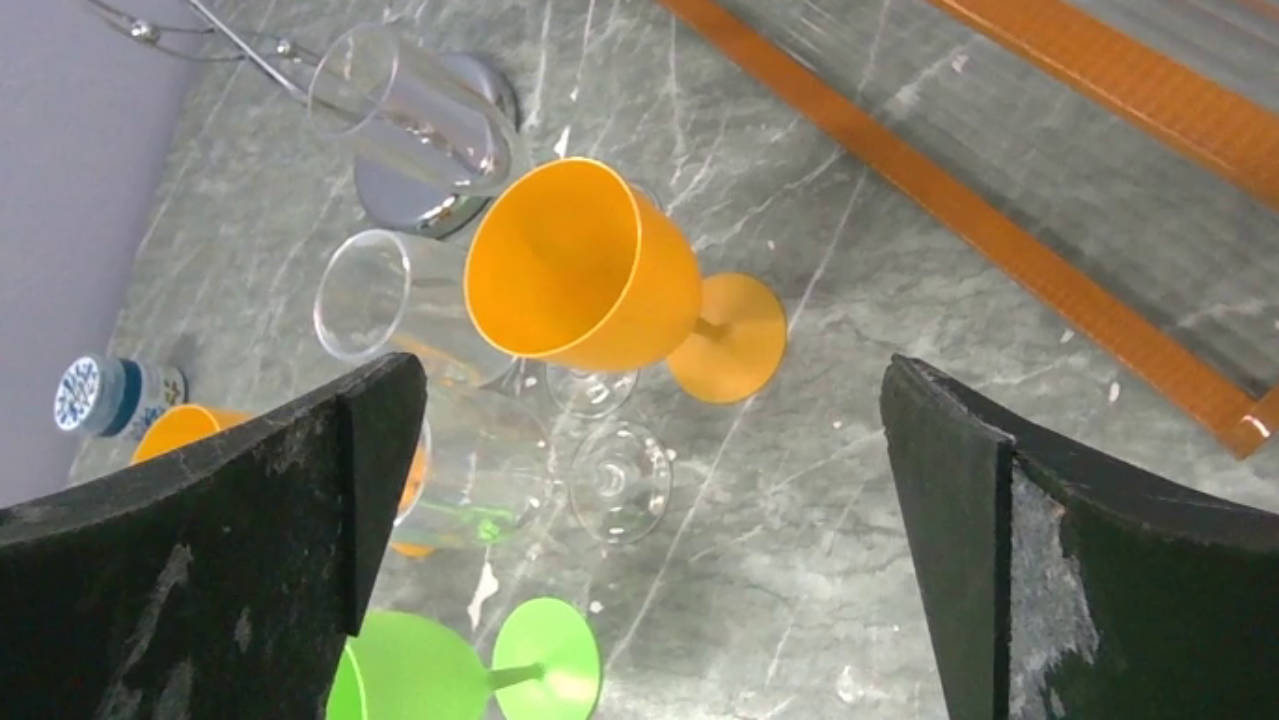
[request] need width of the blue-white jar
(in cm) A rough figure will do. Leave out the unit.
[reply] 6
[request] What distance is the blue-white jar from the camera at in cm? A rough figure will do. Leave out the unit.
[reply] 63
